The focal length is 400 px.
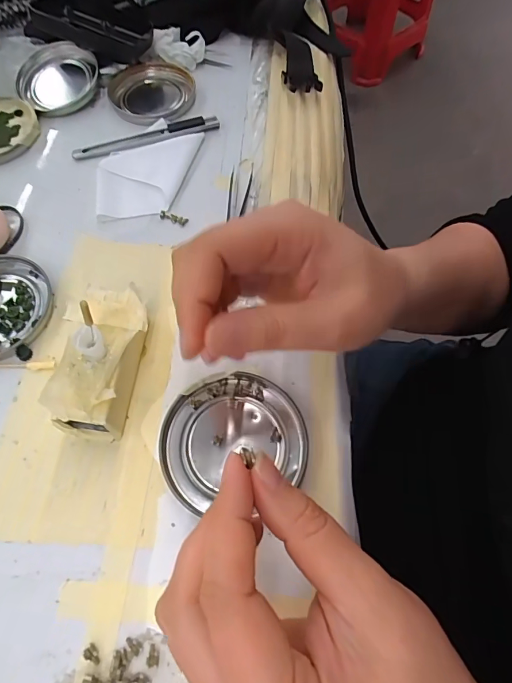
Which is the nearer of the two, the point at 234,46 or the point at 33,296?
the point at 33,296

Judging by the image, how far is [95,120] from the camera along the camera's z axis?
1.124 ft

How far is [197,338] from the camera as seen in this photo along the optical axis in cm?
15.0

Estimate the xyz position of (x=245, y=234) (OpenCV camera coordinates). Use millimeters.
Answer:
(-4, -41, 151)

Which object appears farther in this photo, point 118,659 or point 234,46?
point 234,46

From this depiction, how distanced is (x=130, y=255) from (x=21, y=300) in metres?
0.080

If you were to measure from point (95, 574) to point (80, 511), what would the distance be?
0.031 m

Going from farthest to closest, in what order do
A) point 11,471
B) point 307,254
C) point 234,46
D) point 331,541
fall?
point 234,46
point 11,471
point 307,254
point 331,541

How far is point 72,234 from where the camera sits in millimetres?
287

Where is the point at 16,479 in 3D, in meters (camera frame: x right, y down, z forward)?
(-0.134, 0.076, 0.219)

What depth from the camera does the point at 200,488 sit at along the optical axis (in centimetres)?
21.9

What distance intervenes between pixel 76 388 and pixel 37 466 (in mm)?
57

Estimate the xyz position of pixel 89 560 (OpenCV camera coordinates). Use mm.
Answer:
(-85, 111, 205)

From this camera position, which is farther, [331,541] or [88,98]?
[88,98]

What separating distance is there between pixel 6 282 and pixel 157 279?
4.23 inches

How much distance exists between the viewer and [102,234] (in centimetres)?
29.0

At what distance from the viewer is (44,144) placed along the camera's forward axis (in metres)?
0.328

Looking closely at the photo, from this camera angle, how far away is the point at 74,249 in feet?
0.922

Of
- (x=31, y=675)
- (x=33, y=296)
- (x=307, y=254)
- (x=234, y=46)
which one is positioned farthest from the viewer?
(x=234, y=46)

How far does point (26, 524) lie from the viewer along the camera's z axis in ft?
0.688

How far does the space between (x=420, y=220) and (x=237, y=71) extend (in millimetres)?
1582

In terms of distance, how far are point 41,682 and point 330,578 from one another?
152 millimetres

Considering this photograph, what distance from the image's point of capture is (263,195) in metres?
0.308
